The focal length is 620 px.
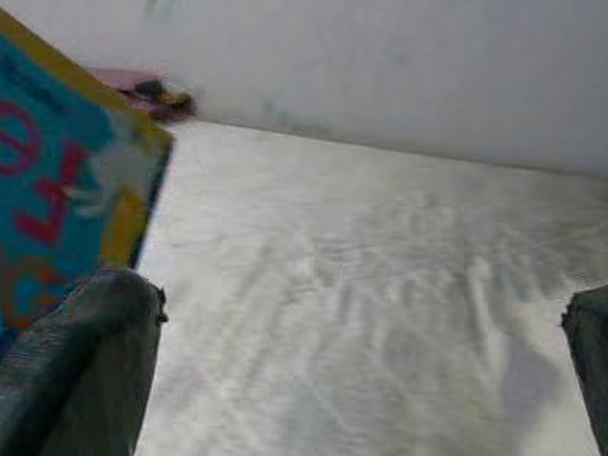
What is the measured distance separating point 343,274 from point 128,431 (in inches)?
33.01

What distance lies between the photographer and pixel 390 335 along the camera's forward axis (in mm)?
784

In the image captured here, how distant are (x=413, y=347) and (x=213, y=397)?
26.1 cm

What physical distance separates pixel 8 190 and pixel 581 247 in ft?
3.328

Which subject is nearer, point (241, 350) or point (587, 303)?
point (587, 303)

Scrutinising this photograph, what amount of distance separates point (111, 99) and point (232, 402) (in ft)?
1.442

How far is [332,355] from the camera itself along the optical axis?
2.419ft

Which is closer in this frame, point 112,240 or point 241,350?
point 112,240

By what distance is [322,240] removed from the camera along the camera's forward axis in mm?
1021

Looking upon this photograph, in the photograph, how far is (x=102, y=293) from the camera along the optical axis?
85 millimetres

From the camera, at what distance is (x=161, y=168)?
0.305m

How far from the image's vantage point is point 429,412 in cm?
65.7

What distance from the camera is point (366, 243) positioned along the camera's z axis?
3.348 ft

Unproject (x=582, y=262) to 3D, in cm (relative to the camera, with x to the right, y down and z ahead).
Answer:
(46.0, 5.8, 100.7)

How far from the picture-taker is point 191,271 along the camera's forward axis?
2.940 feet

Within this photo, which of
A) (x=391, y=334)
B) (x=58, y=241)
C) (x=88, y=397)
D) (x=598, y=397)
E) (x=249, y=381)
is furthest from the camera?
(x=391, y=334)

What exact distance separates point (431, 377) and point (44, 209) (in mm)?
558

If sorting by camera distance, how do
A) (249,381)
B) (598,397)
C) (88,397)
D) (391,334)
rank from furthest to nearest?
1. (391,334)
2. (249,381)
3. (598,397)
4. (88,397)

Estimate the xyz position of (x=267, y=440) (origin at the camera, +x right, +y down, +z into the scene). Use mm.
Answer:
(-37, 212, 602)

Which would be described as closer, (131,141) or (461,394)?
(131,141)

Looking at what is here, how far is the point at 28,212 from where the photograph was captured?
0.245 metres

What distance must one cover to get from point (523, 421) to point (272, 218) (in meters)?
0.633

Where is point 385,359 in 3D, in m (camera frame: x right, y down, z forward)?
(0.099, 0.161, 0.739)
